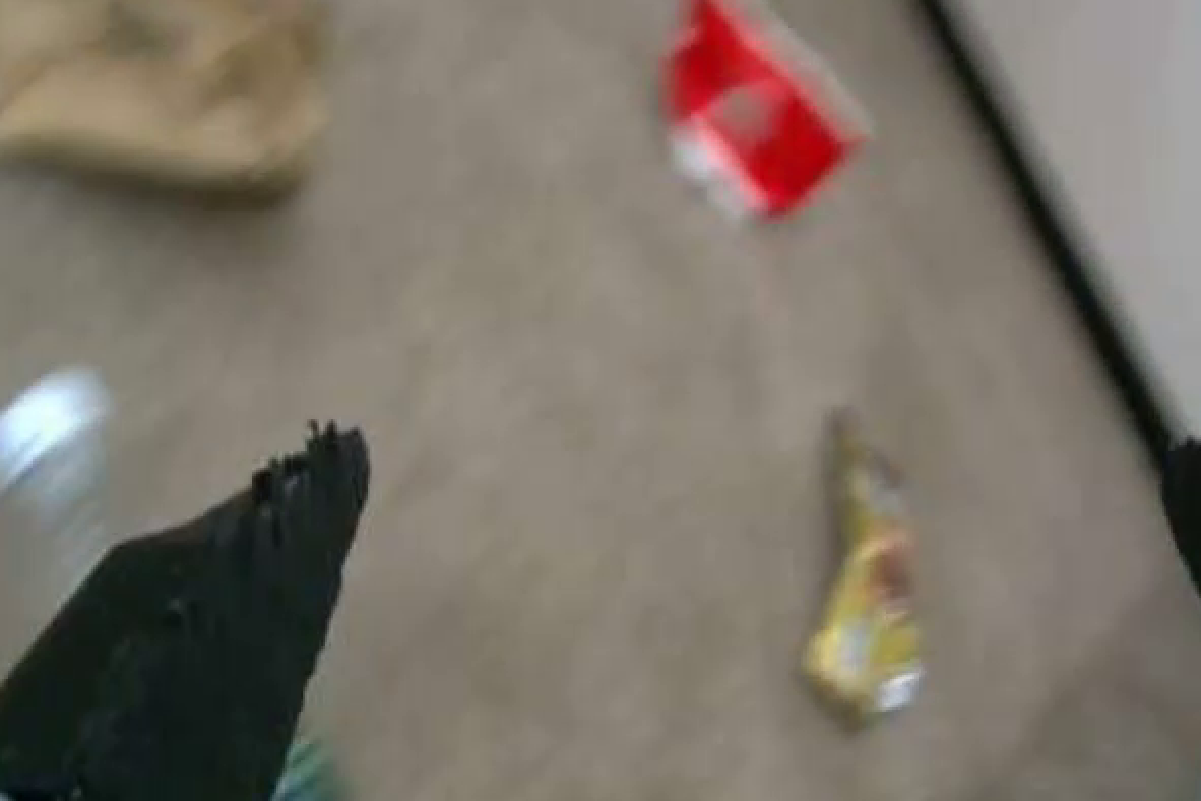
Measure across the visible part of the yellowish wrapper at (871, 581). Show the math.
Real size ≈ 19.1 cm
Edges: (856, 720), (886, 460)
Size in the image = √((886 - 856)² + (720 - 460)²) = 262 px
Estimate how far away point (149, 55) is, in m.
0.412
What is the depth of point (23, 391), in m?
0.367
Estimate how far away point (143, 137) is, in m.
0.406
